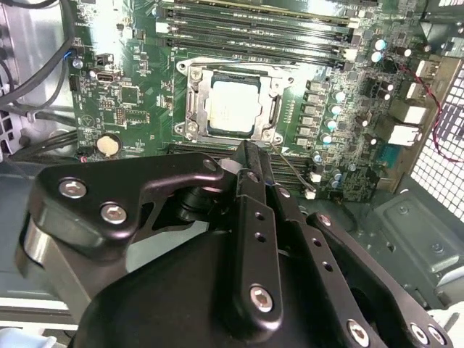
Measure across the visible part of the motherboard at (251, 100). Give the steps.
True size ≈ 31.0 cm
Edge pixels: (73, 100), (423, 100)
Size in pixels = 423 − 73 = 350 px
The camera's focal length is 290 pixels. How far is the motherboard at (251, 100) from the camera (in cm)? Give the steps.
Depth = focal length × true size / size in pixels = 290 × 31.0 / 350 = 25.7 cm
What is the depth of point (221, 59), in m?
0.241
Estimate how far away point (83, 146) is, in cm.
27.6
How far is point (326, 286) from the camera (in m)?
0.075
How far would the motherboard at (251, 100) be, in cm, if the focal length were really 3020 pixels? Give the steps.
Depth = focal length × true size / size in pixels = 3020 × 31.0 / 350 = 267.5 cm
